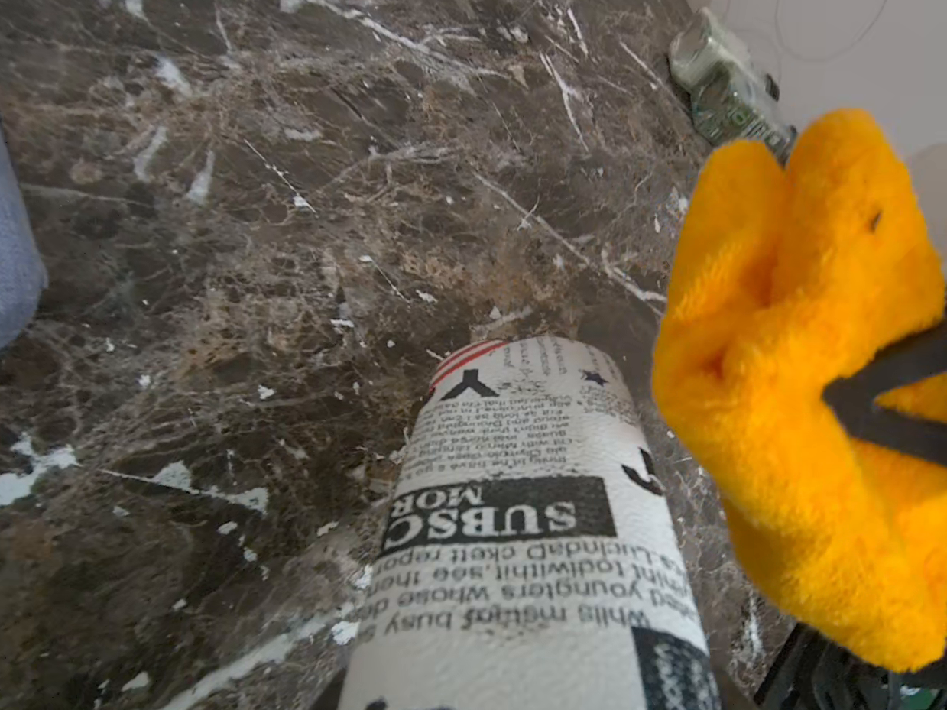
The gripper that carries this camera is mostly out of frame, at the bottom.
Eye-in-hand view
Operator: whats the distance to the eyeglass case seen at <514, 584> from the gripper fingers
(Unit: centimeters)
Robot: 2.7 cm, roughly.
